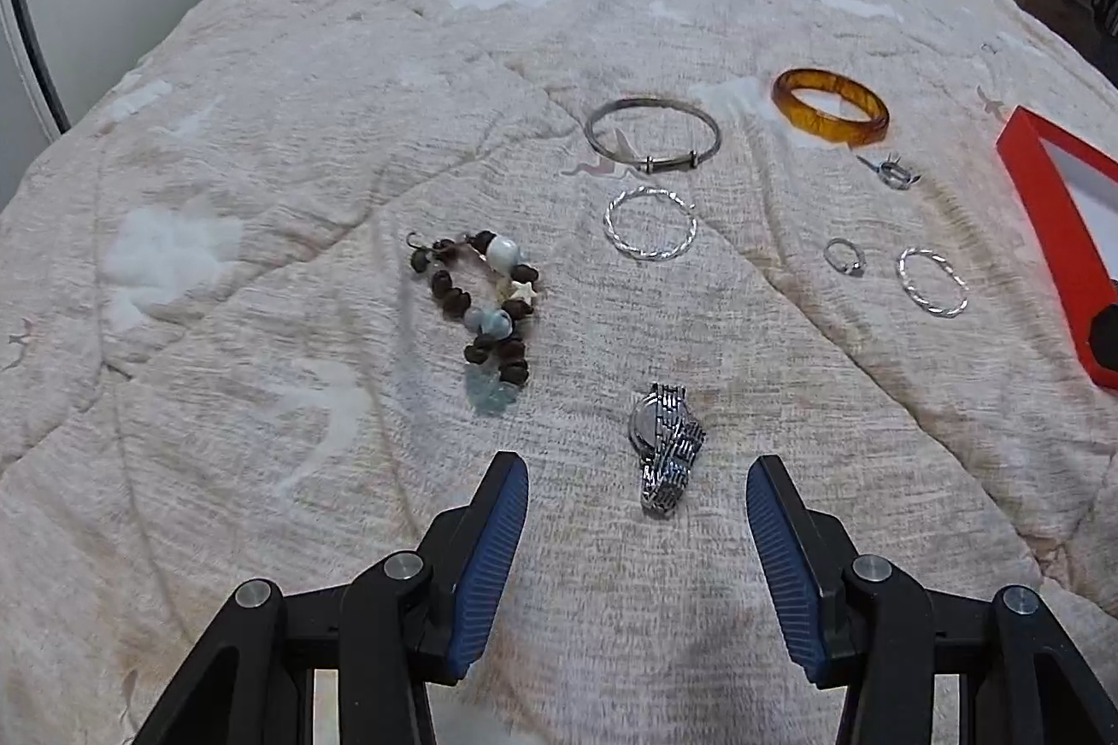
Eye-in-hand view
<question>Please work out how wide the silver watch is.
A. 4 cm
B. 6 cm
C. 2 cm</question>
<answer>C</answer>
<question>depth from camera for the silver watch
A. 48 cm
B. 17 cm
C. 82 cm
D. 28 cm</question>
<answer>B</answer>
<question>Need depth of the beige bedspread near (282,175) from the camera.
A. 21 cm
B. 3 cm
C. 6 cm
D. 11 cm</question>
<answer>A</answer>
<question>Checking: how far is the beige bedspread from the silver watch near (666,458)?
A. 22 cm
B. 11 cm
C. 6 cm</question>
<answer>A</answer>
